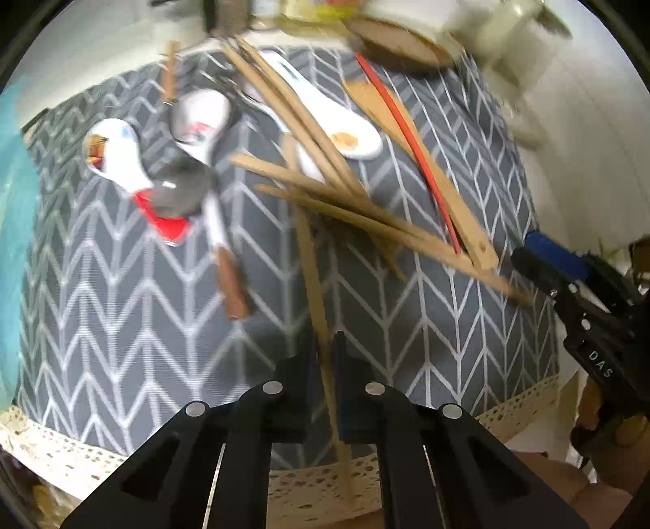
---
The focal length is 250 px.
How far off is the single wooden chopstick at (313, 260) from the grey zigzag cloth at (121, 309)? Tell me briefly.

It's about 12.2 cm.

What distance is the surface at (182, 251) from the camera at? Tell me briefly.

12.8 cm from the camera.

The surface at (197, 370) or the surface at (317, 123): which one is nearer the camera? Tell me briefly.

The surface at (197, 370), it seems.

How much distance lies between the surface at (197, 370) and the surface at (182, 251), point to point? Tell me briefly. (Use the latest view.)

Approximately 6.8 cm.

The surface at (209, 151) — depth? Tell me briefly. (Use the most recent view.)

I'd say 14.3 cm.

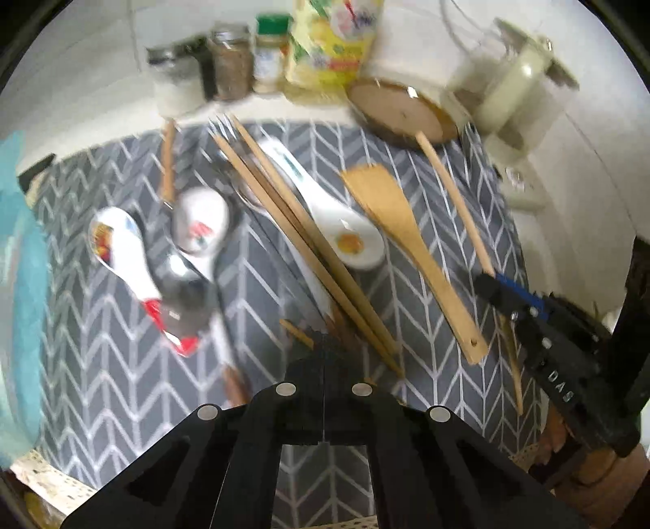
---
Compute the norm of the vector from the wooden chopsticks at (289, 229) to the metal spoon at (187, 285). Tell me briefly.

Around 8.5 cm, point to point.

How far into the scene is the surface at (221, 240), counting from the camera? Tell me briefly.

That's 17.4 cm.

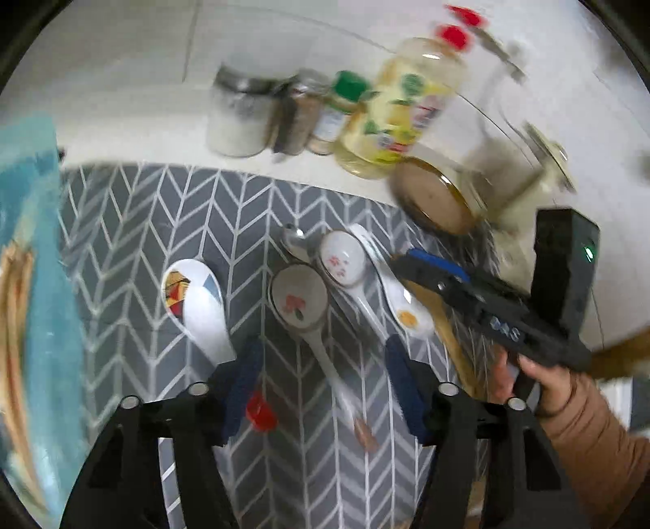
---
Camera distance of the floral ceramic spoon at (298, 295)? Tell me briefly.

That's 20.5 cm.

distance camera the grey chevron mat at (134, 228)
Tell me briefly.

It's 16.7 cm away.

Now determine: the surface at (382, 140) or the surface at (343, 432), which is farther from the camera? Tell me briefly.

The surface at (382, 140).

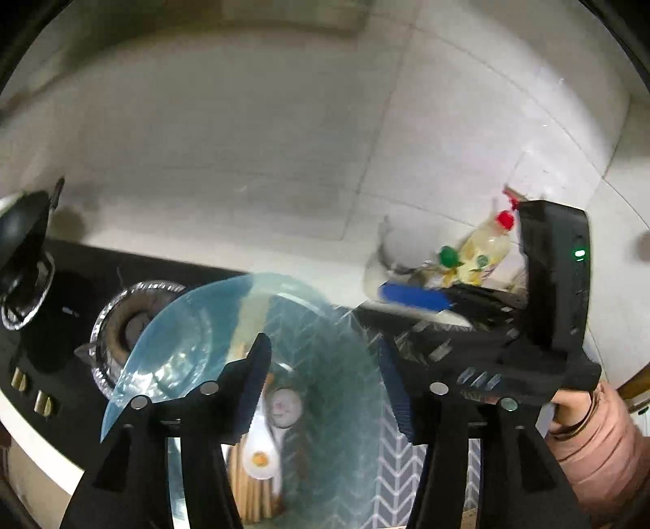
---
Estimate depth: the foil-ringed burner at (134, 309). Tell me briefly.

It's 29.7 cm away.

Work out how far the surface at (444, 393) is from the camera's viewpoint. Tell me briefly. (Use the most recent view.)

That's 7.1 cm.

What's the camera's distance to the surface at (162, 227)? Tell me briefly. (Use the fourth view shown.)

I'd say 44.7 cm.

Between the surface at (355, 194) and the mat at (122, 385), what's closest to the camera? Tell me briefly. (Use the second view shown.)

The mat at (122, 385), I think.

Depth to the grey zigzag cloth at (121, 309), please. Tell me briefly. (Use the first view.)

Depth: 11.3 cm.

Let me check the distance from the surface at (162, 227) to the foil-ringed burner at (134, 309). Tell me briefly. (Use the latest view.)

Around 22.1 cm, point to point.

